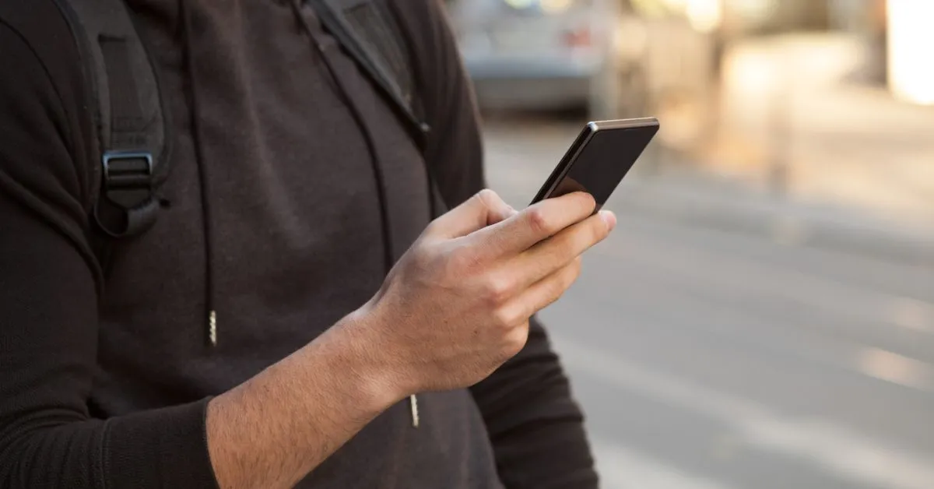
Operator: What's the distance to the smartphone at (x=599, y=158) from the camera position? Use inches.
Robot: ~45.2 in
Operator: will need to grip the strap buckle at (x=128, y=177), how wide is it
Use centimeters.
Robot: ~3.5 cm
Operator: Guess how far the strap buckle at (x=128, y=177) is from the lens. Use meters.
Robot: ~1.122 m
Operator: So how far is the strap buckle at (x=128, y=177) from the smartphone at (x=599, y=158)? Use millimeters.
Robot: ~293 mm
